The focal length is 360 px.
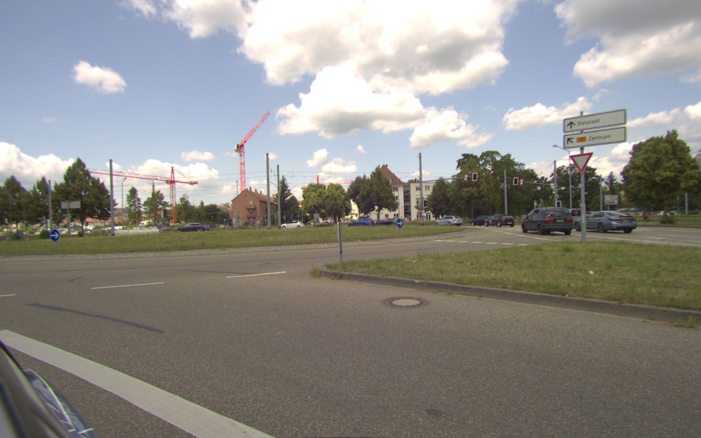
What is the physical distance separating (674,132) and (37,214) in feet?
335

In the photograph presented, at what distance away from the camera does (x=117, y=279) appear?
9.33 metres

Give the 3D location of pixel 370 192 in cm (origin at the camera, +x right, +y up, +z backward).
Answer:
(522, 511, -7435)

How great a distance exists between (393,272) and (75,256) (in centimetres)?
1547

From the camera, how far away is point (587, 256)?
29.3 ft

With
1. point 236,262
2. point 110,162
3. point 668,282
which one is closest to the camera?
point 668,282

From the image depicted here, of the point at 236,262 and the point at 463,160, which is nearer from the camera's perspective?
the point at 236,262

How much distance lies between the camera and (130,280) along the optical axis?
931 centimetres

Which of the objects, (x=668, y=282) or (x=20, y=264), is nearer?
(x=668, y=282)

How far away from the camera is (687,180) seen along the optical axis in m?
34.5

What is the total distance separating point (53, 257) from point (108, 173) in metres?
29.3

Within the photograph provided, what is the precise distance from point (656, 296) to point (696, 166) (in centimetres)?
4314

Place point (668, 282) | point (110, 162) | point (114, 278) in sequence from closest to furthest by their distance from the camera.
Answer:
point (668, 282) < point (114, 278) < point (110, 162)

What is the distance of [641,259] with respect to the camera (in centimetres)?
789

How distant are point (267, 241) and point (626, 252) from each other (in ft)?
51.5

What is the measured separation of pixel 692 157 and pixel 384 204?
4624 cm

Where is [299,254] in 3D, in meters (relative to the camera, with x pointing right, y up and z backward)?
(-1.77, -1.39, -14.15)

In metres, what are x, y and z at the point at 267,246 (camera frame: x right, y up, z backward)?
(-3.66, -1.31, -17.26)

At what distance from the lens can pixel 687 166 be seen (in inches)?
1398

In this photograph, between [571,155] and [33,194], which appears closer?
[571,155]

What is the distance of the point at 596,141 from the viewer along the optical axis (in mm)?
13617

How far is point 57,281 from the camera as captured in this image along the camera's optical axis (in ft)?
30.5

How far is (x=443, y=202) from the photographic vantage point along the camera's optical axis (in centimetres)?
7760
